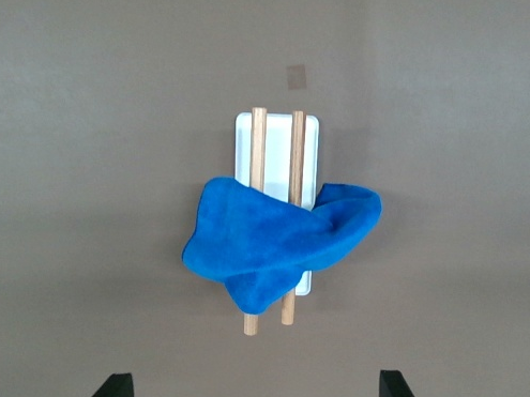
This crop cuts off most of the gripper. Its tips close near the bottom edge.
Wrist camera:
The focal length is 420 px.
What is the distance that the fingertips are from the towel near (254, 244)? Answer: 0.25 m from the fingertips.
